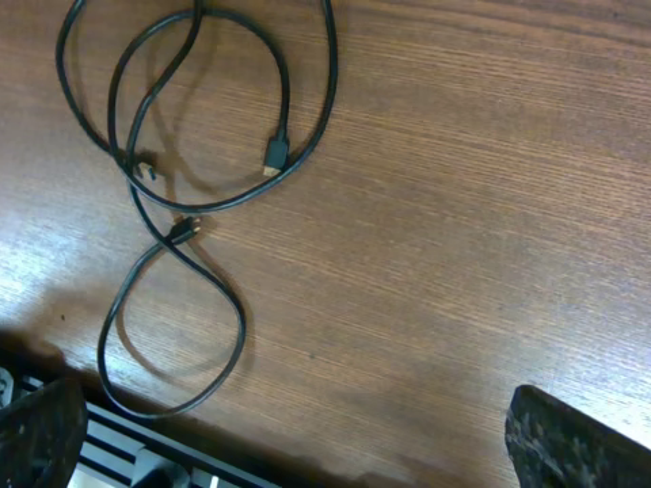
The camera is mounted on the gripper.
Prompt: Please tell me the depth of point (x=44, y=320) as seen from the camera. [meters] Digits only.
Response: 0.371

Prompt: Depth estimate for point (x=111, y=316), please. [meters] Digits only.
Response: 0.352

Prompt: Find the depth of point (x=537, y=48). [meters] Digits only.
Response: 0.270

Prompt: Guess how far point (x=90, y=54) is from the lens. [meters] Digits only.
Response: 0.345

